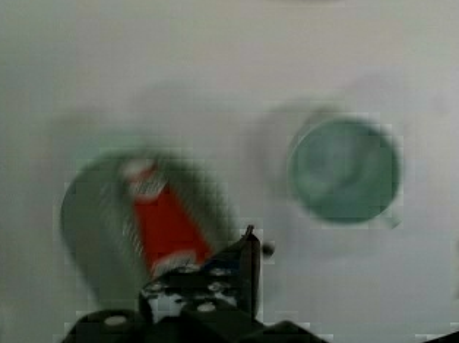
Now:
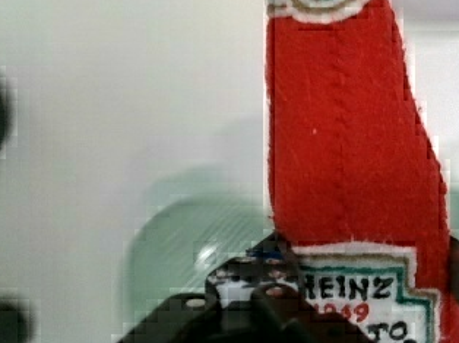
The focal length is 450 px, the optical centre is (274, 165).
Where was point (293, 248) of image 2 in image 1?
on the gripper
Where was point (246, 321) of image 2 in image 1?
on the gripper
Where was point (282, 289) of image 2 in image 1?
on the gripper
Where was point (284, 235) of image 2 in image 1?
on the gripper
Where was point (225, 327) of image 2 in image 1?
on the gripper
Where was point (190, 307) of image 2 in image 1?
on the gripper
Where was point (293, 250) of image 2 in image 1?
on the gripper
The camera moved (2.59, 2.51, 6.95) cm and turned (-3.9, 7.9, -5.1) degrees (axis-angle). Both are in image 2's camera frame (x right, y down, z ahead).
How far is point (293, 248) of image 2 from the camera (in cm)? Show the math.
In image 1: it moves with the camera, so can't triangulate
Estimated depth ≈ 14.3 cm
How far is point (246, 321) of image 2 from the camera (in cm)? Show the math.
In image 1: it moves with the camera, so can't triangulate
Estimated depth ≈ 10.6 cm
